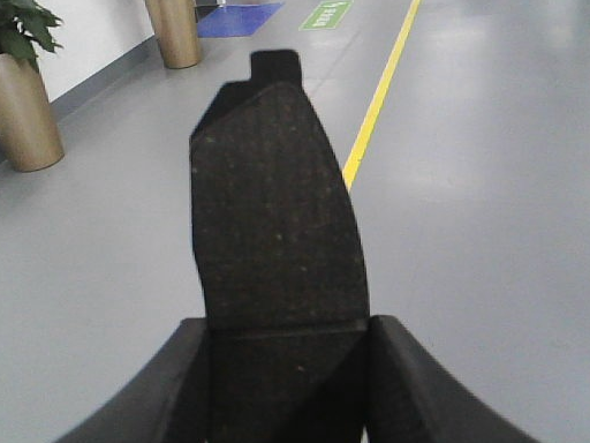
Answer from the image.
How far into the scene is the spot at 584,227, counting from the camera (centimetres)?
That's 183.0 centimetres.
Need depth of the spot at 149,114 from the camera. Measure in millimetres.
Looks like 3025 millimetres.
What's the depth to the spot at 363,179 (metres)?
Close to 2.215 metres.
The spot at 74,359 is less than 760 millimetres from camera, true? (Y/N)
N
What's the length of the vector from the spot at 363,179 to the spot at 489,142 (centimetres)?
It comes to 57.1 centimetres.
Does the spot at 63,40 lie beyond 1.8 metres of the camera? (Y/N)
Y
